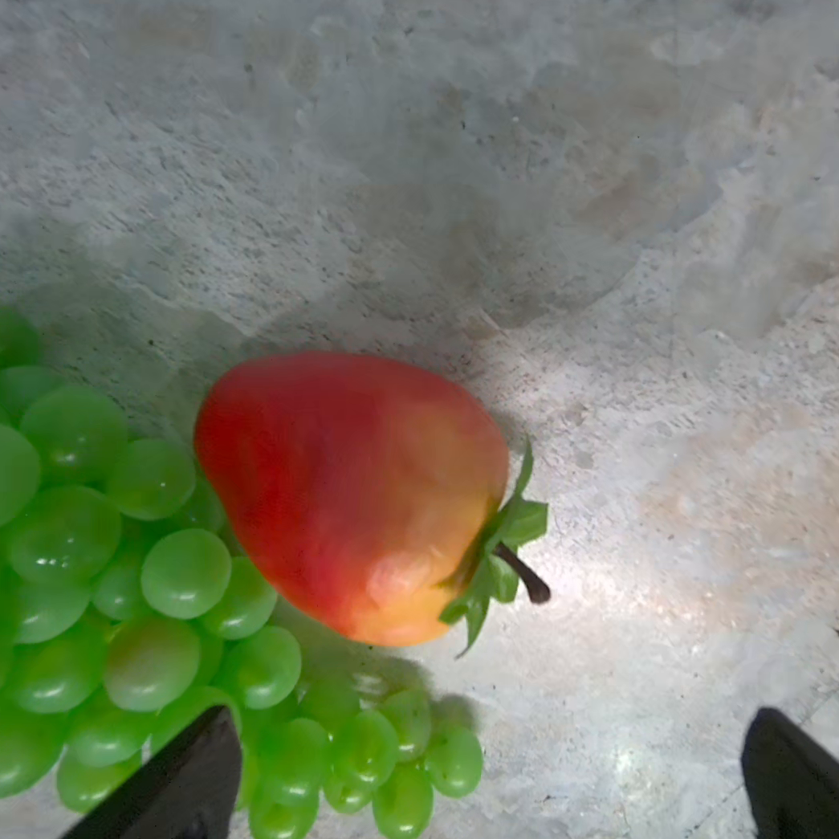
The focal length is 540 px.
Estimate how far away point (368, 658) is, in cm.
16.9
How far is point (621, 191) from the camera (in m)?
0.134
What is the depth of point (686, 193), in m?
0.135
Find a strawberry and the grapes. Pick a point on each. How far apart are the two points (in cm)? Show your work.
Strawberry: at (350, 498), depth: about 10.3 cm
Grapes: at (63, 578), depth: about 10.4 cm
Difference in the image plane: about 5.7 cm
Depth difference = 10.4 - 10.3 = 0.1 cm
Total distance = sqrt(difference in the image plane^2 + depth difference^2) = sqrt(5.7^2 + 0.1^2) = 5.7 cm
